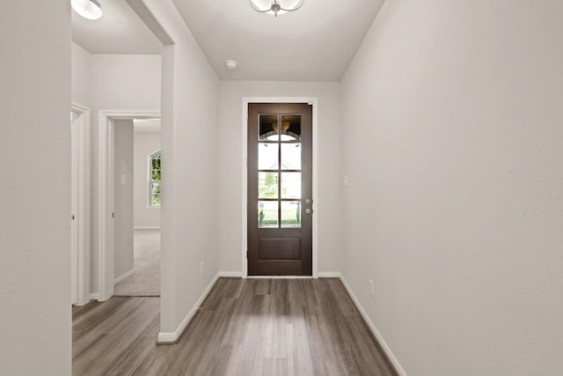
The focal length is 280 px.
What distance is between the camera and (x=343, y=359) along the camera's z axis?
1.97 metres

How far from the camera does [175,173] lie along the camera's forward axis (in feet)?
7.27

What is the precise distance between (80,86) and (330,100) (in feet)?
9.41

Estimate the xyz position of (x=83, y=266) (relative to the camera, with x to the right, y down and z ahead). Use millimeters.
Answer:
(-2065, 815, 2893)

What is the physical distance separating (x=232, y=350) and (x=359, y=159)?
203 centimetres

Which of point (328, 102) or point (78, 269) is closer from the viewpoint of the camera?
point (78, 269)

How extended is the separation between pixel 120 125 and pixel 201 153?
1350mm

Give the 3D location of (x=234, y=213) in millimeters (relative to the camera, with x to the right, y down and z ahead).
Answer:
(-636, 345, 3758)

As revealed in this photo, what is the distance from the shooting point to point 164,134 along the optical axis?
219 cm

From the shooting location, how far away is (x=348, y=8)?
2207 millimetres

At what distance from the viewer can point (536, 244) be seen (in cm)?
84

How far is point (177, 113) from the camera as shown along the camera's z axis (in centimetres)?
225

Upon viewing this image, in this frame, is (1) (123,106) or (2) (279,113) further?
(2) (279,113)

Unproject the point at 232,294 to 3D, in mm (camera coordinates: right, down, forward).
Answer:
(-557, 1214, 3168)

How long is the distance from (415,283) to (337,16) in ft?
6.98

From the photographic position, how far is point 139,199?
26.7 feet

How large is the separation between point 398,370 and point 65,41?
8.14ft

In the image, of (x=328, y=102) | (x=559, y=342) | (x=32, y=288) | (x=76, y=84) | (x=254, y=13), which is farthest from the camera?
(x=328, y=102)

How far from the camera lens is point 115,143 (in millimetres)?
3340

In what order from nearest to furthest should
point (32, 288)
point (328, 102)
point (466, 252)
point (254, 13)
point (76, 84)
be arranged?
point (32, 288) < point (466, 252) < point (254, 13) < point (76, 84) < point (328, 102)

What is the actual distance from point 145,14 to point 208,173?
170 cm

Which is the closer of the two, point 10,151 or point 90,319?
point 10,151

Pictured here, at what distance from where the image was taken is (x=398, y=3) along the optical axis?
1842 mm
